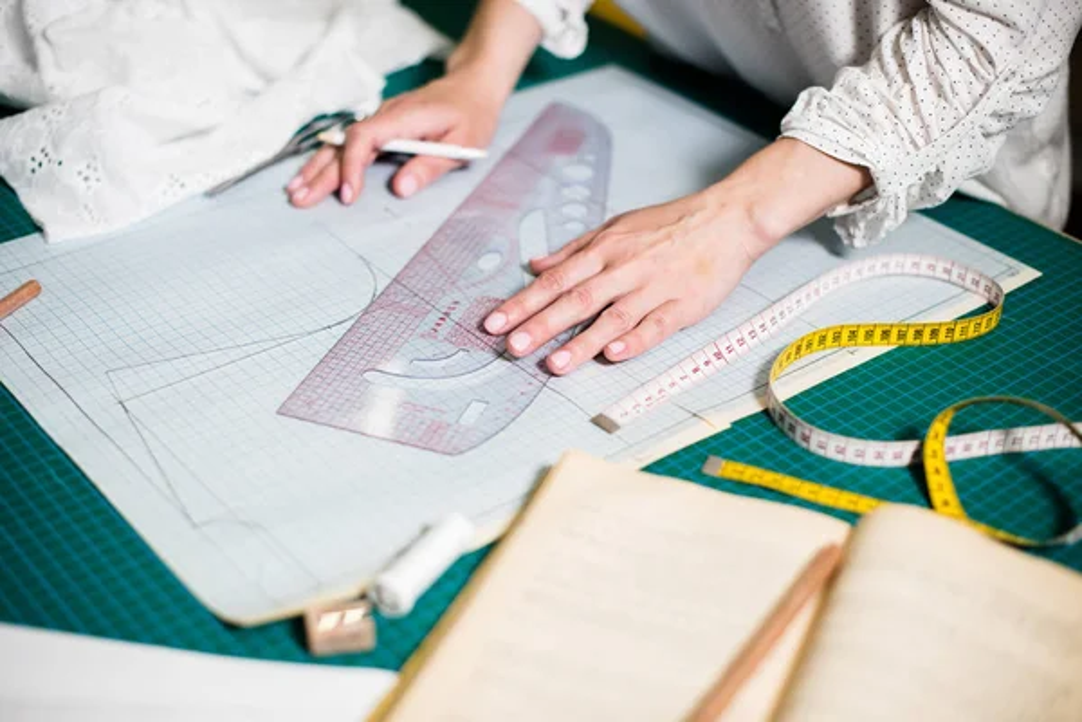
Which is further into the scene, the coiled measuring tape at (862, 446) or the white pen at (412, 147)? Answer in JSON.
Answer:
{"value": "white pen"}
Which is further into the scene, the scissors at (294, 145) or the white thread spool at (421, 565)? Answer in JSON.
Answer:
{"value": "scissors"}
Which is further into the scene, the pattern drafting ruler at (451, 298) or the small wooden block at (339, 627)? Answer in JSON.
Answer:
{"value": "pattern drafting ruler"}
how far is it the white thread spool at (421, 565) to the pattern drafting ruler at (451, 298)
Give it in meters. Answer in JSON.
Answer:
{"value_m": 0.289}
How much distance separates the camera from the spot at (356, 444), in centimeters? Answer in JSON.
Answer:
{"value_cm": 106.0}
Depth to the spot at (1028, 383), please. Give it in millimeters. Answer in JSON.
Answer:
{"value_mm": 1138}
